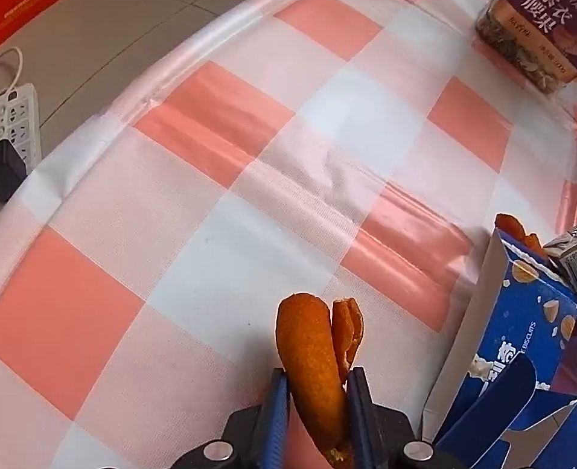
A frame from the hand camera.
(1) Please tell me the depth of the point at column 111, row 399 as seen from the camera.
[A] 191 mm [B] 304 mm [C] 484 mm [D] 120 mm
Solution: [D] 120 mm
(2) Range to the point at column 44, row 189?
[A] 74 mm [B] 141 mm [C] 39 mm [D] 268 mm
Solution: [B] 141 mm
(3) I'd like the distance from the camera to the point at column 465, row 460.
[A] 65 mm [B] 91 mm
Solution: [B] 91 mm
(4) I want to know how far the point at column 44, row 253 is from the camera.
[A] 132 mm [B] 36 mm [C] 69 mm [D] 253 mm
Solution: [A] 132 mm
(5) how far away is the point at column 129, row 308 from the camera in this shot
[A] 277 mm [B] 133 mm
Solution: [B] 133 mm
